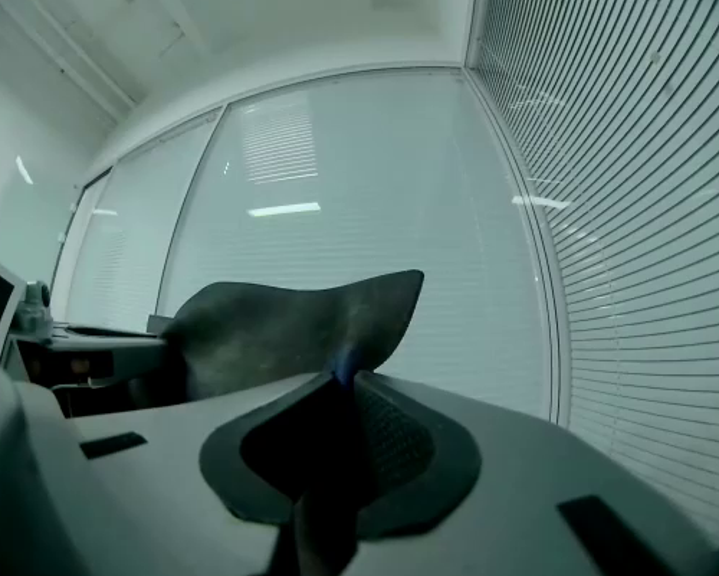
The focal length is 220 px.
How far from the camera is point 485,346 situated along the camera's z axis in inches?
19.08

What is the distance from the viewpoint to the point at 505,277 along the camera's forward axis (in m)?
0.512

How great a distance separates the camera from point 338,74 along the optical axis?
0.764 meters

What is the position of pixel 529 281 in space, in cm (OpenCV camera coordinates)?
(45.5, -1.1, 50.1)

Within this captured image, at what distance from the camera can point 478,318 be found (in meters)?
0.500

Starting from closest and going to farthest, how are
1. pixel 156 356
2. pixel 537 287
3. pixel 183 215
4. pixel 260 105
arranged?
pixel 156 356 → pixel 537 287 → pixel 183 215 → pixel 260 105

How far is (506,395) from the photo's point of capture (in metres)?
0.452

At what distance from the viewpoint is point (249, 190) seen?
669 millimetres

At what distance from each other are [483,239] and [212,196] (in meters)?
0.952

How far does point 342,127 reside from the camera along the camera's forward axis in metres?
0.686

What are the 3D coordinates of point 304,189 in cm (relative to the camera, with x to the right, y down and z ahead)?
(-17.6, -31.5, 63.8)

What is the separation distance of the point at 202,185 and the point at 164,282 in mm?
431

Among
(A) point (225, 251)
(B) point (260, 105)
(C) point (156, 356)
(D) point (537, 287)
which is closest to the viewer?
(C) point (156, 356)

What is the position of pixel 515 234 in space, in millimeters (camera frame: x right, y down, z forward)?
(443, -145, 532)

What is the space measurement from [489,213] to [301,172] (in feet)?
1.997

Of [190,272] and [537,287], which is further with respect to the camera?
[190,272]

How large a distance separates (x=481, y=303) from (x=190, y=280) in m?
0.890

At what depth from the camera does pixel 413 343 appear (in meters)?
0.507

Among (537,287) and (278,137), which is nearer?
(537,287)

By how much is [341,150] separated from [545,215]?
0.677 m

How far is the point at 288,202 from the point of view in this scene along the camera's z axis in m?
0.634

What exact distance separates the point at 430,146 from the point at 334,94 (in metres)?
0.533

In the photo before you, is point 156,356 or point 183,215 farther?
point 183,215
